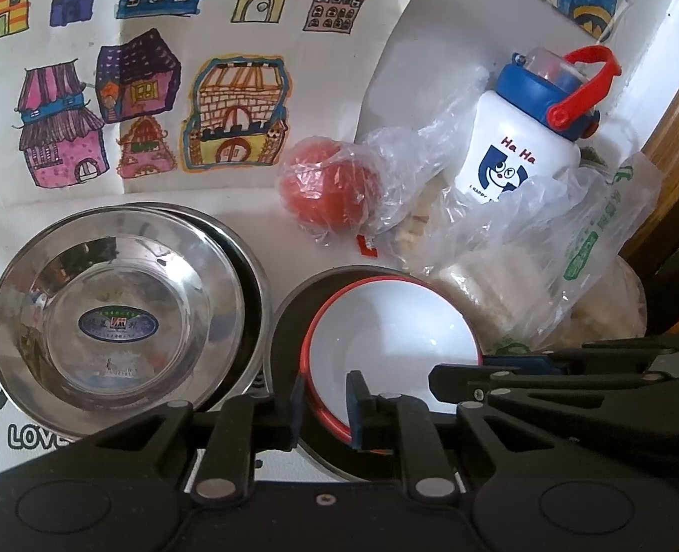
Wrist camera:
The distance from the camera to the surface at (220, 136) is twenty-six centimetres.
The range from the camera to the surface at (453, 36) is twenty-five centimetres.
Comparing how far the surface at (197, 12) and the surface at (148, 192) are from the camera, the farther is the surface at (148, 192).
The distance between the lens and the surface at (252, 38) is twenty-one centimetres.
